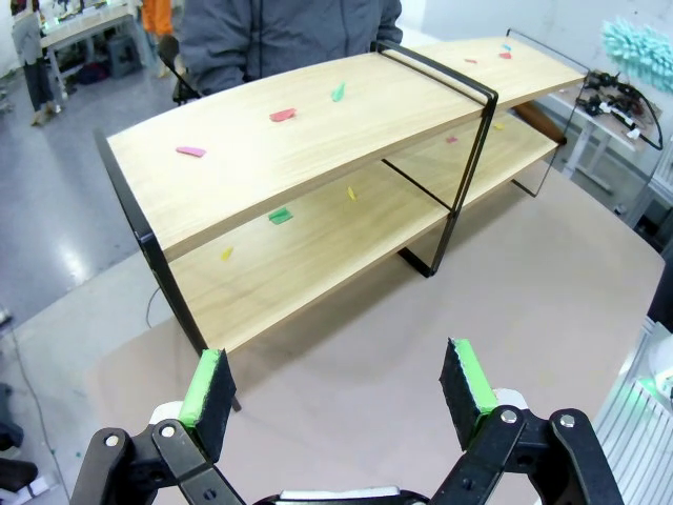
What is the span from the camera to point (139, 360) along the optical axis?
1.769 feet

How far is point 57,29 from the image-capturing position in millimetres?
2085

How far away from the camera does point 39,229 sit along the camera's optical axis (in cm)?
176.9

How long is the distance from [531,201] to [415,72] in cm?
53.5

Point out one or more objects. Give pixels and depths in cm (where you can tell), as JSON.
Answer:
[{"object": "shelves", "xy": [315, 137], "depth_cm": 34.5}, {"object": "tabletop", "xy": [506, 284], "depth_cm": 67.5}, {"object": "plain white wall", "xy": [473, 14]}]

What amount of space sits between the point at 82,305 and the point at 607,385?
63.53 inches

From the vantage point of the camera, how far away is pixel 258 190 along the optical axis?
0.966 feet

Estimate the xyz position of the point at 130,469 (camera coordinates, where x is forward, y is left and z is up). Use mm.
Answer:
(81, 55, -57)

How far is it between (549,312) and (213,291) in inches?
22.92

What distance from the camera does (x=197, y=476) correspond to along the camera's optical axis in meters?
0.07

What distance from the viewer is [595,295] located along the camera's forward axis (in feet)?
2.19

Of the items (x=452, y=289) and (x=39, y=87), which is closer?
(x=452, y=289)

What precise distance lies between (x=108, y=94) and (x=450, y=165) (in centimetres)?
343.2

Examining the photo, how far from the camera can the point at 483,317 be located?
2.059 ft

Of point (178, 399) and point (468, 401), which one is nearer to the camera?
point (468, 401)

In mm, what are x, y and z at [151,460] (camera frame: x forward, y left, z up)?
(83, 49, -54)

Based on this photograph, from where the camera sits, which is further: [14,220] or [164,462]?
[14,220]

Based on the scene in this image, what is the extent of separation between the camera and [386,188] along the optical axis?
584 mm
